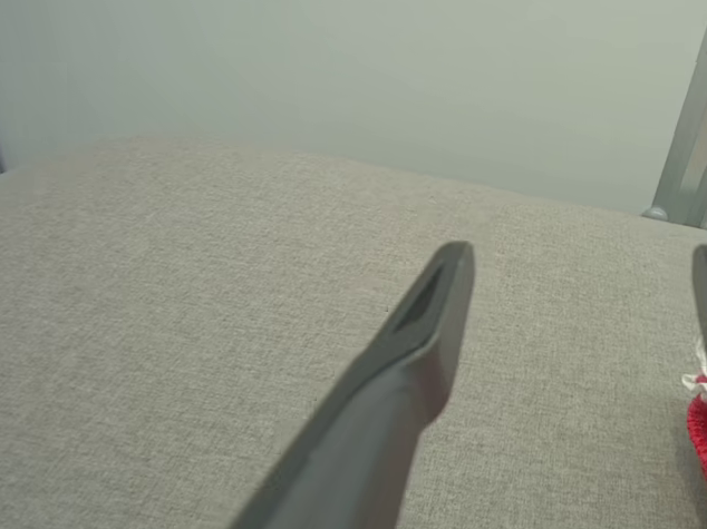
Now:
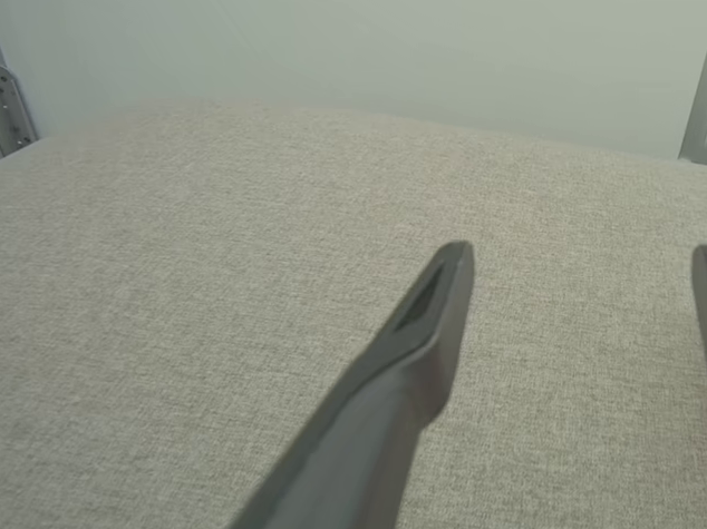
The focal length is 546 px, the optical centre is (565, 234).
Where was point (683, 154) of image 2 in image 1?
[656, 203]
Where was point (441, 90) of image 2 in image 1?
[418, 131]
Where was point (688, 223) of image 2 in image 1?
[655, 292]
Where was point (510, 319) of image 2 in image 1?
[469, 398]
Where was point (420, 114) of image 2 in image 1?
[396, 153]
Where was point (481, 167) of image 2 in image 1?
[451, 226]
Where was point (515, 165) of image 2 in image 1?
[486, 224]
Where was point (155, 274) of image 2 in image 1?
[105, 339]
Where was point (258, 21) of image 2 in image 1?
[236, 54]
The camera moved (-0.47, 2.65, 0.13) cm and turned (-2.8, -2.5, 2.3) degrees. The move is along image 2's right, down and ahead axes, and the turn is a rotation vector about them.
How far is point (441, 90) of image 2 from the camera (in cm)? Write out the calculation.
Same point in image 1: (418, 131)
Lens distortion: small
Without the rotation = (418, 131) rotated by (2.8, 2.5, -2.3) degrees = (437, 110)
Shift in y = 110 - 90 = 20 px
Pixels from centre = 110 - 234 = -124 px
Depth = (focal length × move down - pixels from centre × move ahead) / shift = (546 × 2.65 - (-124) × 0.13) / 20 = (1446.9 - (-16.12)) / 20 = 1463.02 / 20 = 73.2 cm
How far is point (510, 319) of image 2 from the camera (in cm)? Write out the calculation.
Same point in image 1: (469, 398)
Lens distortion: small
Without the rotation = (469, 398) rotated by (2.8, 2.5, -2.3) degrees = (500, 372)
Shift in y = 372 - 319 = 53 px
Pixels from centre = 372 - 234 = 138 px
Depth = (focal length × move down - pixels from centre × move ahead) / shift = (546 × 2.65 - 138 × 0.13) / 53 = (1446.9 - 17.94) / 53 = 1428.96 / 53 = 27.0 cm
